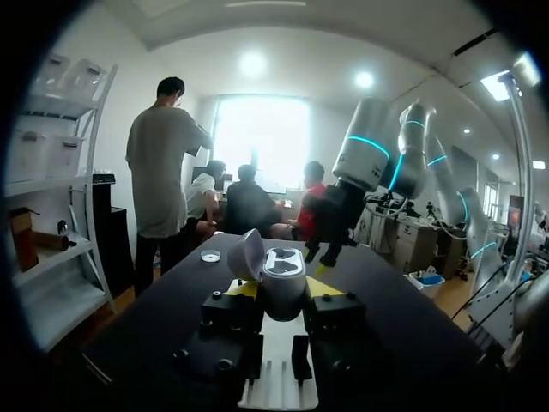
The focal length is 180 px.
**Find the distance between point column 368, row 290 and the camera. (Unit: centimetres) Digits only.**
38.3

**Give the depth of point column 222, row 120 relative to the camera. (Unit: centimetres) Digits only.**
281.5

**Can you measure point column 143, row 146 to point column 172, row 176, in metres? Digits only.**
0.265

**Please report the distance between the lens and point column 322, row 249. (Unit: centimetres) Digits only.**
68.8

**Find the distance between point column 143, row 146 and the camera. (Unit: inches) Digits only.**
29.1

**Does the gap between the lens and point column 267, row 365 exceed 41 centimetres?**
no

